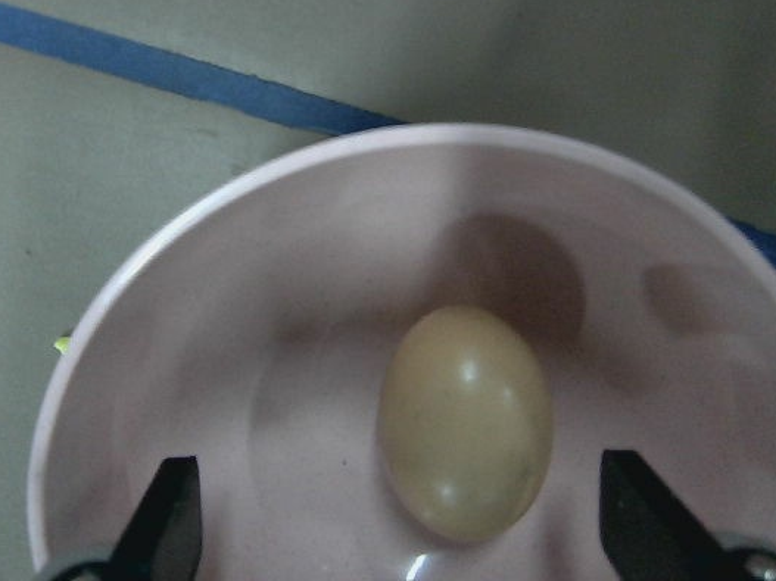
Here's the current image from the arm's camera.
1. How far away does the egg located at (464, 412) sit from the point where this was shot?
[1] 0.16 meters
[2] 0.07 meters
[1]
2. I'm curious how wide the egg located at (464, 412) is.
[1] 0.18 meters
[2] 0.02 meters
[3] 0.04 meters
[4] 0.09 meters
[3]
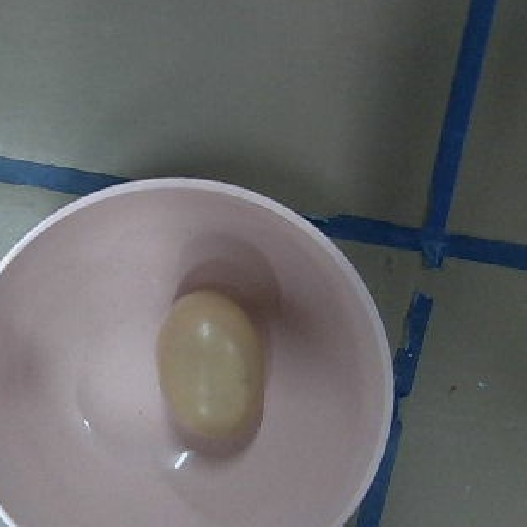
3. How far away does the egg located at (210, 351) sit from the point where this was shot?
[1] 1.70 meters
[2] 0.29 meters
[3] 0.94 meters
[4] 0.52 meters
[2]
